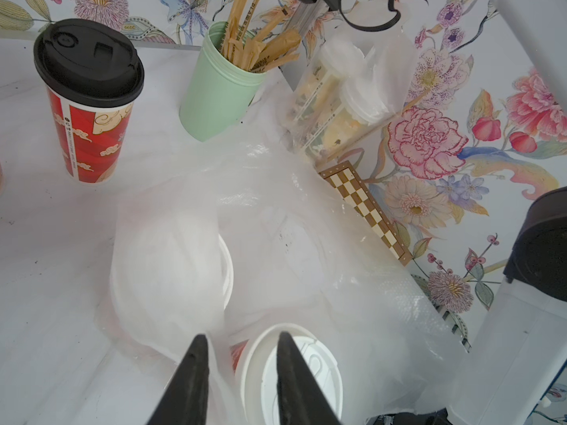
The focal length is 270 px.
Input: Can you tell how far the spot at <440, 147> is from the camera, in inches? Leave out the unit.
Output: 23.6
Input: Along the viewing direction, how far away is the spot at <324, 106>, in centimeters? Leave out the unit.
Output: 53.2
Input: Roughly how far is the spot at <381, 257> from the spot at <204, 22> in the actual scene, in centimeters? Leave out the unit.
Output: 60.9
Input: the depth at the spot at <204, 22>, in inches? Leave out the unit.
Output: 22.1
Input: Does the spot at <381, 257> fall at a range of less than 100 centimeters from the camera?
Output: Yes.
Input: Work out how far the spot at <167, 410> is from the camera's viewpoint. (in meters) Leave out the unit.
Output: 0.062
